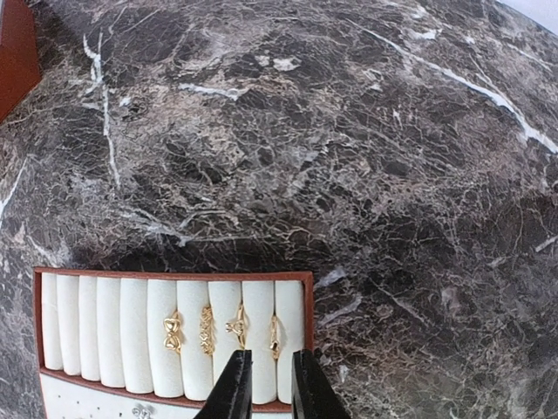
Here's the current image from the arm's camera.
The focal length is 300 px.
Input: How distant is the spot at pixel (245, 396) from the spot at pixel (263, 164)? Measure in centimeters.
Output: The distance is about 11.6 cm.
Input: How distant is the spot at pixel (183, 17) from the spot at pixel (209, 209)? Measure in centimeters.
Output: The distance is about 15.6 cm.
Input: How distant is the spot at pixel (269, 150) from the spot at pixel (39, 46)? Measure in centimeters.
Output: The distance is about 28.1 cm.
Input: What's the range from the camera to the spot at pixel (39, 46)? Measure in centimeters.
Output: Around 21.3 cm.
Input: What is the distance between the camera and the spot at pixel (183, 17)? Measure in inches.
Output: Close to 7.5 in.
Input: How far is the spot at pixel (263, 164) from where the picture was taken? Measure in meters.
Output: Somewhere near 0.157 m.
